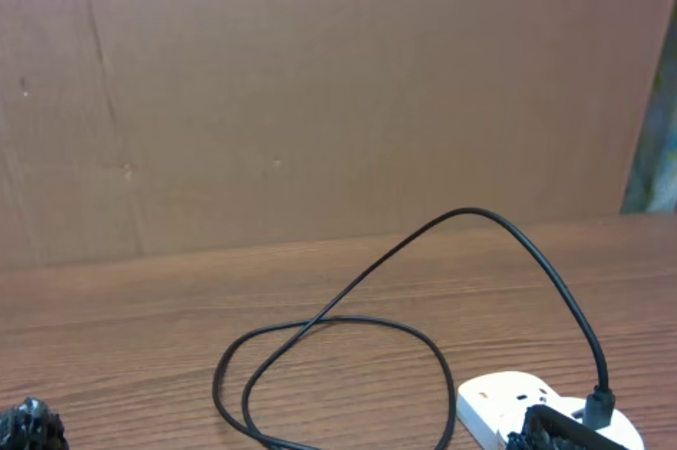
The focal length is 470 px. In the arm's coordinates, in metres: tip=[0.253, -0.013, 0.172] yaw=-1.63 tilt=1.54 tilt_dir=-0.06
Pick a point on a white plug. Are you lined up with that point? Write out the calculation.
White plug: pixel (495, 399)
Spot straight below the gripper: below the picture
Error right in the picture ≈ 0.124 m
Error up in the picture ≈ 0.171 m
Picture right, in the arm's axes = (cos(yaw), sin(yaw)) = (cos(-1.63), sin(-1.63)) = (-0.059, -0.998)
Picture up, in the arm's axes = (-sin(yaw), cos(yaw)) = (0.998, -0.059)
Move = error right · picture right + error up · picture up = 0.124 · (-0.059, -0.998) + 0.171 · (0.998, -0.059) = (0.163, -0.134) m
New position = tip + move = (0.253, -0.013) + (0.163, -0.134) = (0.416, -0.147) m
Distance to move = √(0.163² + (-0.134)²) = 0.211 m
Lined up (within 0.02 m)? 0.211 ≥ 0.02, so no
